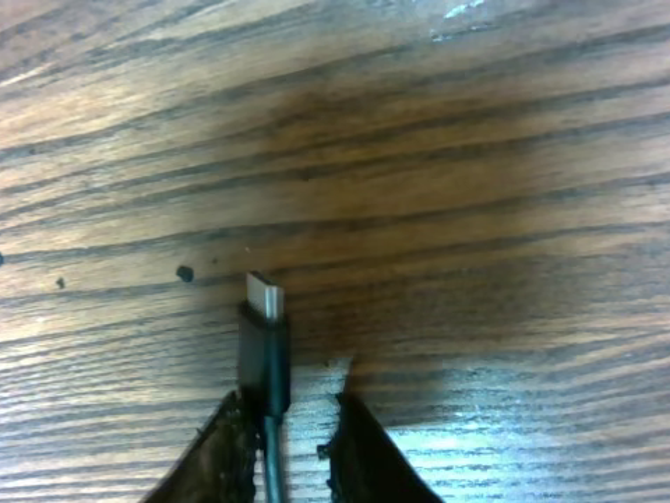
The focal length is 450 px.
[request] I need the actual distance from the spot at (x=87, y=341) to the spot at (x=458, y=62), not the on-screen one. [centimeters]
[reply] 9.4 centimeters.
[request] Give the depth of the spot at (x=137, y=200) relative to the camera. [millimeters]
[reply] 86 millimeters.
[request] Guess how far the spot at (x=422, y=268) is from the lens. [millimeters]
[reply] 85 millimeters.
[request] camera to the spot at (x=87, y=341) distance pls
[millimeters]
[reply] 98 millimeters.
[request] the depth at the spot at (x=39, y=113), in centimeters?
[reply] 8.2 centimeters.
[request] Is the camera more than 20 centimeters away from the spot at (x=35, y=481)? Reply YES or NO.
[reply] NO.
